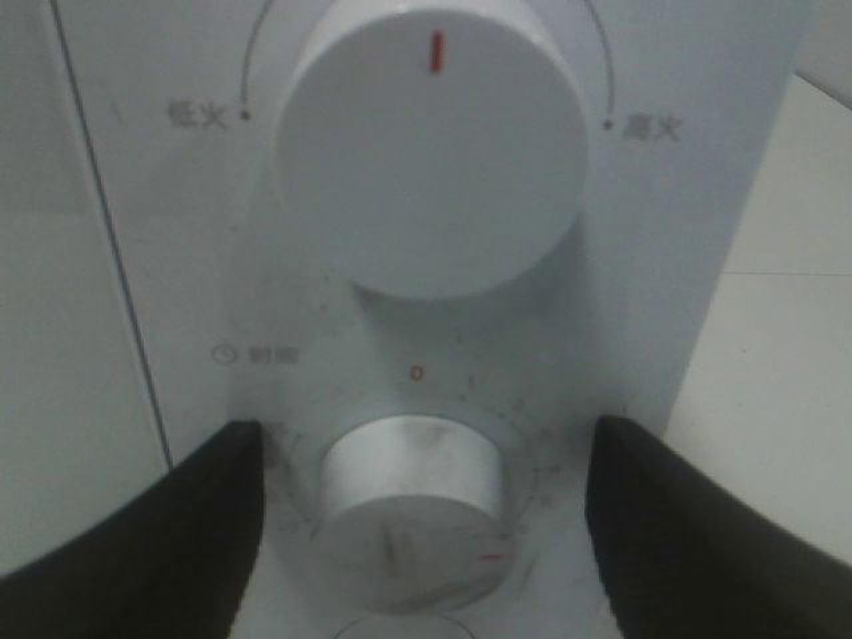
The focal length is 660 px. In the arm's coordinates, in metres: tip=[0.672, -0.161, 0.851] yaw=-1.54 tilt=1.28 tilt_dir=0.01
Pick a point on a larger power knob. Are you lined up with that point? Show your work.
Larger power knob: pixel (433, 148)
Spot straight below the gripper: (426, 466)
Gap right in the picture ≈ -0.004 m
Gap up in the picture ≈ -0.004 m
Picture right, in the arm's axes = (cos(yaw), sin(yaw)) = (cos(-1.54), sin(-1.54)) = (0.031, -1.000)
Picture up, in the arm's axes = (-sin(yaw), cos(yaw)) = (1.000, 0.031)
Move = gap right · picture right + gap up · picture up = -0.004 · (0.031, -1.000) + (-0.004) · (1.000, 0.031) = (-0.004, 0.004) m
Target = tip + move = (0.672, -0.161) + (-0.004, 0.004) = (0.668, -0.157) m
Distance to move = √((-0.004)² + 0.004²) = 0.006 m
Lined up (within 0.02 m)? 0.006 < 0.02, so yes
